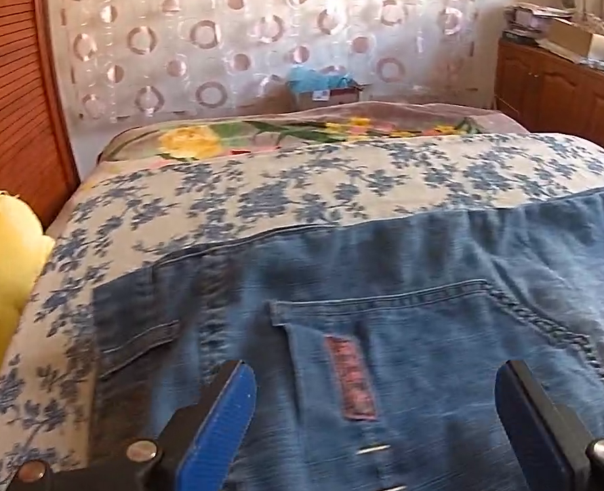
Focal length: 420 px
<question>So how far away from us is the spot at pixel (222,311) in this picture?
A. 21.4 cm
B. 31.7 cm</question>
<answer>A.</answer>
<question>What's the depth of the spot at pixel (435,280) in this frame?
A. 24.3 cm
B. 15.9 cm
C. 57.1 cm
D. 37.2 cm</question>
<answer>A.</answer>
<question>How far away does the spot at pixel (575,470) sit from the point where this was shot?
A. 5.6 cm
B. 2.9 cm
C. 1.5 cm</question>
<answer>A.</answer>
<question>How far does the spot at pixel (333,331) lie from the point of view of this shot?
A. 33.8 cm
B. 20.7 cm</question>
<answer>B.</answer>
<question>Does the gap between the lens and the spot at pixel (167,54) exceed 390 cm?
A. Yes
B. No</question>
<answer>B.</answer>
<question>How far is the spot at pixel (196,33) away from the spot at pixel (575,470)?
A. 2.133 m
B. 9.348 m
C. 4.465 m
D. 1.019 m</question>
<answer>A.</answer>
